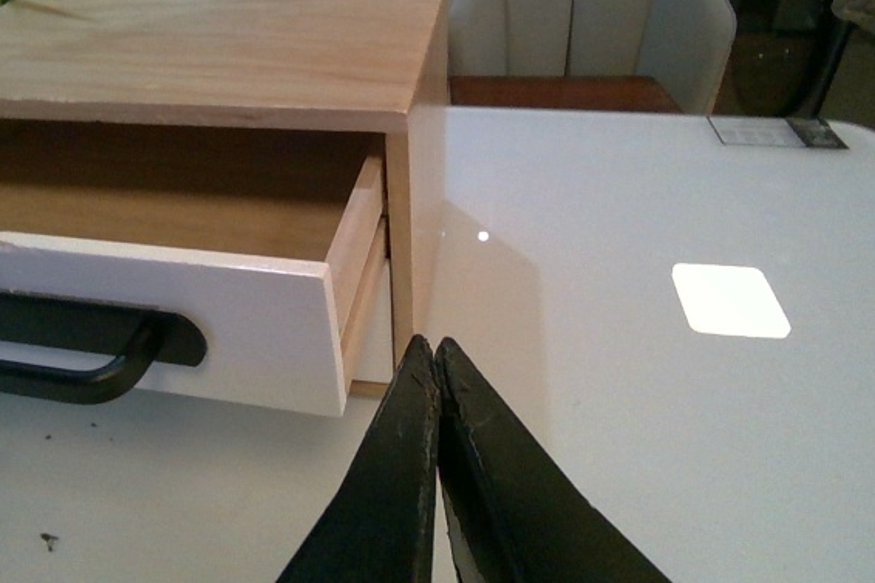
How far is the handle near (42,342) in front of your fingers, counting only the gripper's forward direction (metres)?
Roughly 0.118 m.
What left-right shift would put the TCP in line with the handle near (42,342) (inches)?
Should be 5.9 in left.
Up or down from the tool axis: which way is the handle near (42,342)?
It's down in the gripper's frame.
